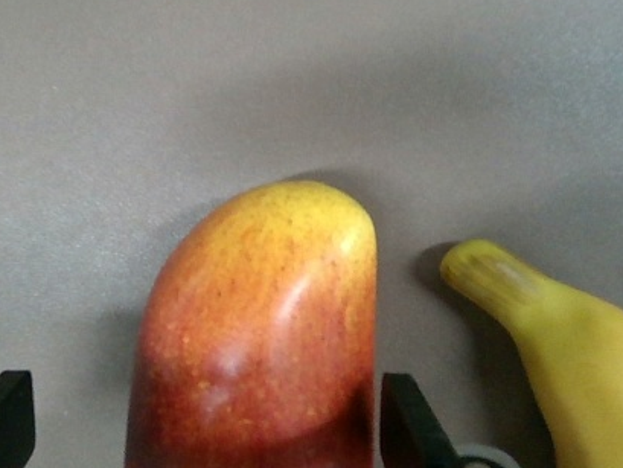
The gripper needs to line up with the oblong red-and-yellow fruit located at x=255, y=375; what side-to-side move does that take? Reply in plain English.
1.3 centimeters right or so.
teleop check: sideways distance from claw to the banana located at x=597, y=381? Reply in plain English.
Estimate: 10.1 centimeters right.
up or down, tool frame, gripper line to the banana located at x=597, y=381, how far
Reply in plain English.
A correction of 1.2 centimeters up.
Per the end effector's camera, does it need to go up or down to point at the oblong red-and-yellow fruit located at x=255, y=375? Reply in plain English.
The gripper should go up.
